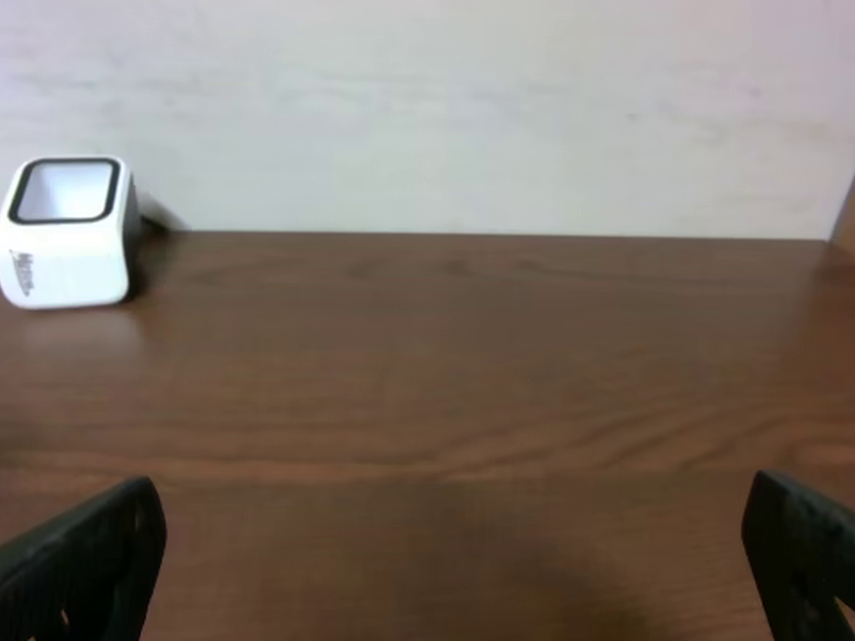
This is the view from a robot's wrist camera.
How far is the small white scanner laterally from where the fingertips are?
28 centimeters to the left
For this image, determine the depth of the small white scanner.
Approximately 42 centimeters
